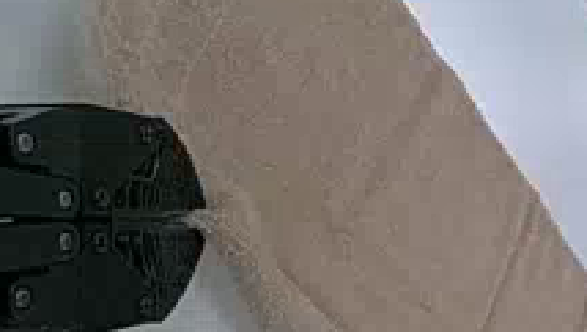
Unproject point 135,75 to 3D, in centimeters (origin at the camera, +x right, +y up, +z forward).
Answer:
(-7.5, 4.4, 31.5)

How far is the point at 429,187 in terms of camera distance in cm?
44.7

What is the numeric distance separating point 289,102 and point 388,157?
0.091 m

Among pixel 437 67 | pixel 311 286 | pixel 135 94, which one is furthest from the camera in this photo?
pixel 437 67

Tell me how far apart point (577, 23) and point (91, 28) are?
499mm

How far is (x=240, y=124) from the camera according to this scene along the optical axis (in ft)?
1.136

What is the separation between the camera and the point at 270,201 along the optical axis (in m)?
0.360

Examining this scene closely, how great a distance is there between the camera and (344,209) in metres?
0.394

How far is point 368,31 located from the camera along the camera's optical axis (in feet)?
1.329

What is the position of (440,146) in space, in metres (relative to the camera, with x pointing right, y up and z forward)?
(0.114, 0.015, 0.454)

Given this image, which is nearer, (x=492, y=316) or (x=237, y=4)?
(x=237, y=4)

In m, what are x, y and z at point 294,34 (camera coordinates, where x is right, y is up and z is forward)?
(0.003, 0.078, 0.367)

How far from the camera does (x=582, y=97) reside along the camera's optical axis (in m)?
0.618

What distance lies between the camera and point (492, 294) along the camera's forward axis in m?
0.500

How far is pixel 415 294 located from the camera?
0.438 meters

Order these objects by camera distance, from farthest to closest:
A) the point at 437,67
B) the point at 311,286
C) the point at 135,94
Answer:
the point at 437,67, the point at 311,286, the point at 135,94

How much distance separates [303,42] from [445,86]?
0.142 metres

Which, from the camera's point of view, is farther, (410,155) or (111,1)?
(410,155)

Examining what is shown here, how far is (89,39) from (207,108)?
0.207 feet

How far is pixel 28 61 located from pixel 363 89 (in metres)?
0.196

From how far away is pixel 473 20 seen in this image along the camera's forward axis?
0.489 meters

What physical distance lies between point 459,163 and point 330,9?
0.550 ft
